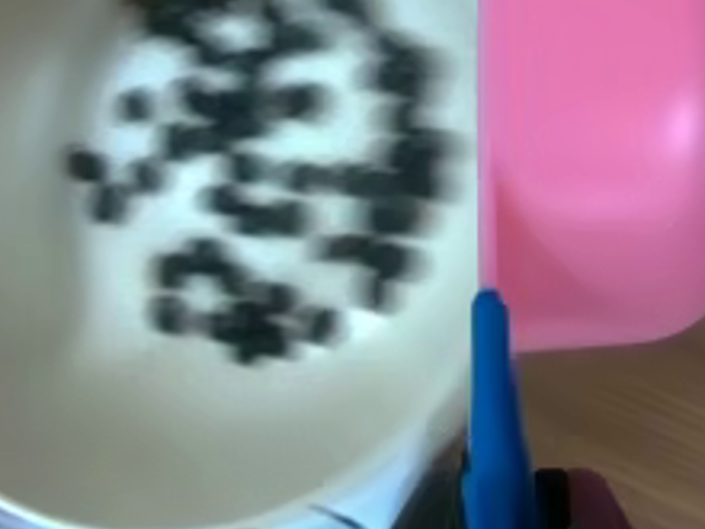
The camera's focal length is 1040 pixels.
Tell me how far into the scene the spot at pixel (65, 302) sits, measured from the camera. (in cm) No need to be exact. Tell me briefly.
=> That's 30 centimetres.
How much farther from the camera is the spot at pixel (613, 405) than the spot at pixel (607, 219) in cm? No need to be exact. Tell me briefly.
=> 20 centimetres, approximately.
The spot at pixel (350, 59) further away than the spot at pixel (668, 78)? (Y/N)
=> Y.
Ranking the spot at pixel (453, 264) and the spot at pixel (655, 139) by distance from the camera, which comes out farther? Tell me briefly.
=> It's the spot at pixel (453, 264).
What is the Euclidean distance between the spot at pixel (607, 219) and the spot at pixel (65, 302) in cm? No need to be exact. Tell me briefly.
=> About 22 centimetres.
